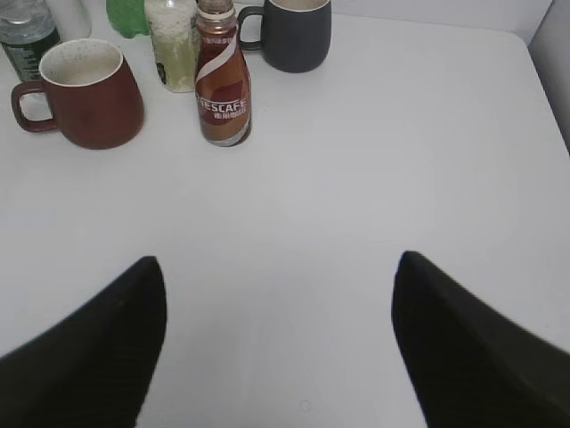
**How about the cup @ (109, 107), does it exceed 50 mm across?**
Yes

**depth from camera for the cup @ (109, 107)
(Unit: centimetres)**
I'd estimate 42.8 cm.

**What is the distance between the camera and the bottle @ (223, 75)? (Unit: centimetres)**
I'd estimate 41.2 cm.

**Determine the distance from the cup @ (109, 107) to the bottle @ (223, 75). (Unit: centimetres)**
Straight line: 11.7 cm.

